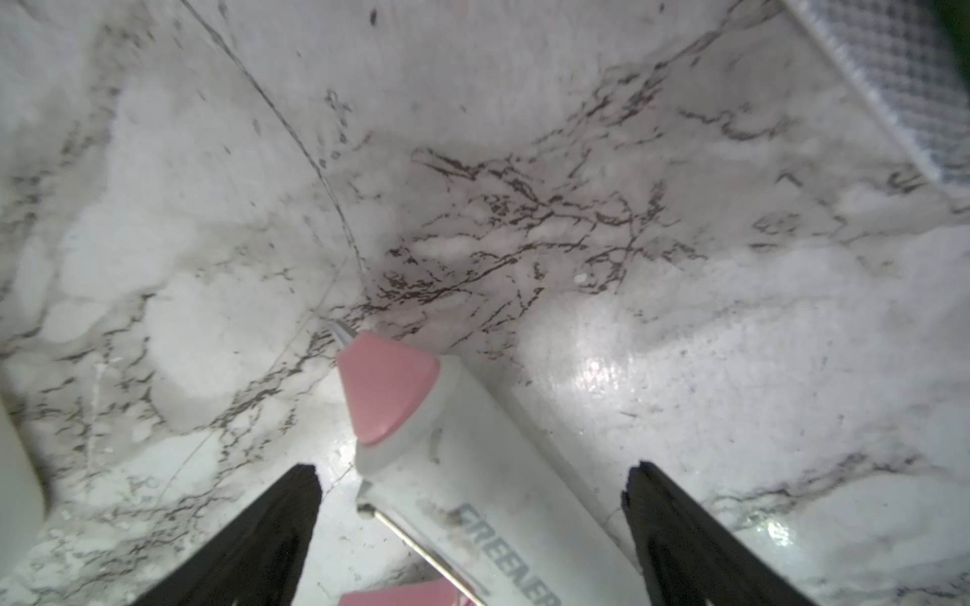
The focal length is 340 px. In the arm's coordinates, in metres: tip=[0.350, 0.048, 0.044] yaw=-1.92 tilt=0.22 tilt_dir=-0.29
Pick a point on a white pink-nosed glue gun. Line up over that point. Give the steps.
White pink-nosed glue gun: at (473, 499)
Going straight down, the gripper lands at: (474, 487)
Error right in the image: about -0.001 m
Error up in the image: about 0.001 m
Image right, in the arm's axes = (cos(yaw), sin(yaw)) = (cos(-1.92), sin(-1.92)) = (-0.342, -0.940)
Image up, in the arm's axes = (-sin(yaw), cos(yaw)) = (0.940, -0.342)
Move = error right * image right + error up * image up = -0.001 * (-0.342, -0.940) + 0.001 * (0.940, -0.342) = (0.001, 0.001) m
New position = tip + move = (0.350, 0.048) + (0.001, 0.001) = (0.351, 0.049) m
Distance to move = sqrt(0.001^2 + 0.001^2) = 0.001 m
Lined up before the move (within 0.02 m)? 0.001 < 0.02, so yes
